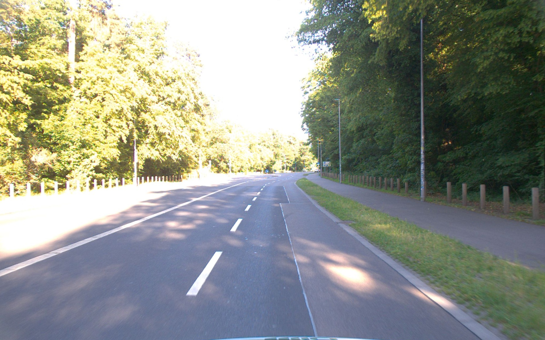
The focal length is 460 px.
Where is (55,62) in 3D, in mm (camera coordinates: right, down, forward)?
(-16621, -7524, 34352)

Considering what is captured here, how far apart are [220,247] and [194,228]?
302 centimetres

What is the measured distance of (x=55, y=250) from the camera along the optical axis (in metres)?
8.60

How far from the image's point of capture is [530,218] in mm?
13566

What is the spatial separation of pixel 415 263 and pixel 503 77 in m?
11.7

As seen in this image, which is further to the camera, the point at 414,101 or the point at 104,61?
the point at 104,61

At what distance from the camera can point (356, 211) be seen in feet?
53.9

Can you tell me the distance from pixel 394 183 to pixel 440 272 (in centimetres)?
2670

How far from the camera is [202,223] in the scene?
13.6 metres

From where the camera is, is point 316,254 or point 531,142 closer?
point 316,254

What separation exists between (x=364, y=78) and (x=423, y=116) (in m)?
4.33

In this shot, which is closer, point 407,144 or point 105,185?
point 407,144

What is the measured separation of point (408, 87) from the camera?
24672 mm

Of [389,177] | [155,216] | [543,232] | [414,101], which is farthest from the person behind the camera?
[389,177]

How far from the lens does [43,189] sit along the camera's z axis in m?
33.4

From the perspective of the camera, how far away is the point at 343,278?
22.0 ft

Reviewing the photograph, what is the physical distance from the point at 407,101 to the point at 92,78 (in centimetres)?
2457

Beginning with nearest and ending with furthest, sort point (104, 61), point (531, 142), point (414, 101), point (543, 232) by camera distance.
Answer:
point (543, 232) → point (531, 142) → point (414, 101) → point (104, 61)

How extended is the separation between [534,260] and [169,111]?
1905 inches

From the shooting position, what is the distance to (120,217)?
15133mm

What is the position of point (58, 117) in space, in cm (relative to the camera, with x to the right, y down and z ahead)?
(-1687, -369, 3545)

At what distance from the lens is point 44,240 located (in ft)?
32.7

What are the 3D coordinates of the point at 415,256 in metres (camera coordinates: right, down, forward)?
(2.49, 1.53, 8.25)
